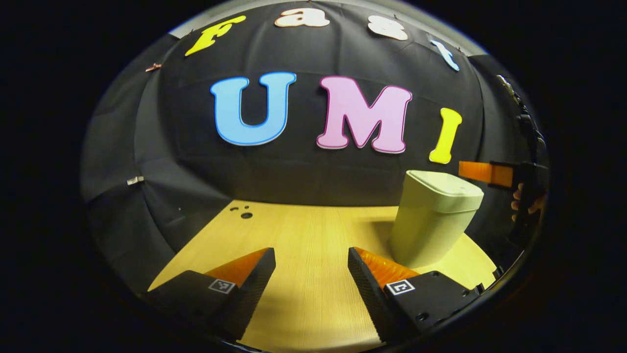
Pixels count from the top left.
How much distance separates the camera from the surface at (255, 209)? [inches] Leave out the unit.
27
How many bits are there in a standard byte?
Eight
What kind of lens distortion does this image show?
Wide-angle fisheye distortion
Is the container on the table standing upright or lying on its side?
The container is standing upright.
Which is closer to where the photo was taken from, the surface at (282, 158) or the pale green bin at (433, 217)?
pale green bin at (433, 217)
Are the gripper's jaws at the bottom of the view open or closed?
Open
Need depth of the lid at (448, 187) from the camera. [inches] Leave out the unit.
10
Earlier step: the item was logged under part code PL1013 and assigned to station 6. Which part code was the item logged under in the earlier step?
The item was logged under part code PL1013.
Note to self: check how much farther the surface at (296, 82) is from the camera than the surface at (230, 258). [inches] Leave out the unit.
3
